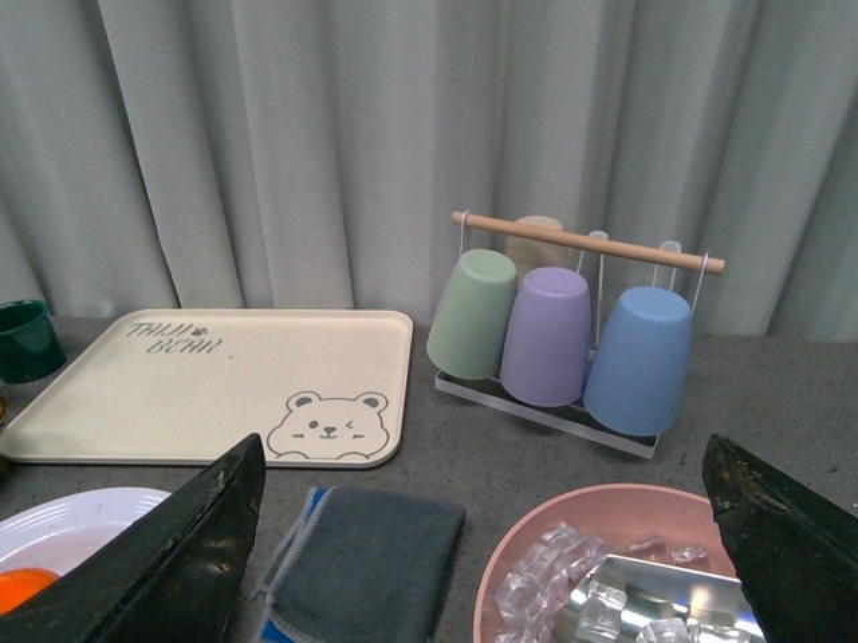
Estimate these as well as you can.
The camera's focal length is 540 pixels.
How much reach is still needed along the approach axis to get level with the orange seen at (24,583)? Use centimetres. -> Estimated 12.6 cm.
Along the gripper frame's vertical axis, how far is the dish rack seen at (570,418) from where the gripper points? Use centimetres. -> You'd move 25.7 cm down.
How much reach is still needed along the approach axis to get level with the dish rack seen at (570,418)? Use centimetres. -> Estimated 31.8 cm.
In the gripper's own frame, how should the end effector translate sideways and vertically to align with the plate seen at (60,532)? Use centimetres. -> Move the gripper 28.3 cm left and 25.9 cm down.
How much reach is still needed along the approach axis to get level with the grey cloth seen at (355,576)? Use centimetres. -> Estimated 15.7 cm.
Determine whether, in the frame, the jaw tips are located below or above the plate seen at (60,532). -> The jaw tips appear above the plate seen at (60,532) in the frame.
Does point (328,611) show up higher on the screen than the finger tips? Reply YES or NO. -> NO.
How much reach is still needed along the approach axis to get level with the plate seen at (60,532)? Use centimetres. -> Estimated 18.7 cm.
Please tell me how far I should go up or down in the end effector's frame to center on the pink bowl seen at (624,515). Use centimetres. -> It's 19.8 cm down in the gripper's frame.
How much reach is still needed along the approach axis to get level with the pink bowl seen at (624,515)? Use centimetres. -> Estimated 15.3 cm.
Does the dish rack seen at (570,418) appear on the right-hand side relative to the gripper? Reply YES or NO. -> YES
